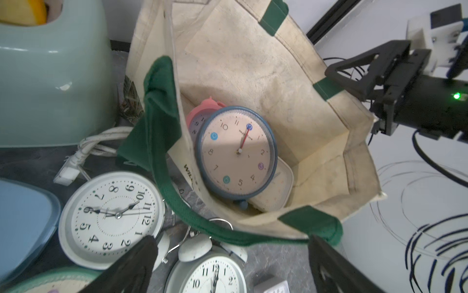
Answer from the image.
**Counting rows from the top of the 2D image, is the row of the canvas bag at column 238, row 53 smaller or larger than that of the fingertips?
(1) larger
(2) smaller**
(2) smaller

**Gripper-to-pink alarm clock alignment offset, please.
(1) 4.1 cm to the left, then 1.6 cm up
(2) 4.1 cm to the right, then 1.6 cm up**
(1) 4.1 cm to the left, then 1.6 cm up

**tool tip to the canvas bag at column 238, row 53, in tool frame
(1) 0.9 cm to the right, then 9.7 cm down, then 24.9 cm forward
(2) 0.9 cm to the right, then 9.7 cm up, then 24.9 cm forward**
(2) 0.9 cm to the right, then 9.7 cm up, then 24.9 cm forward

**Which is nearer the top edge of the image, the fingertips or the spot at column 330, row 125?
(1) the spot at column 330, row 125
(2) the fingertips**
(1) the spot at column 330, row 125

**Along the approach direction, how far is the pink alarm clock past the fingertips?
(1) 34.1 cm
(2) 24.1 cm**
(2) 24.1 cm

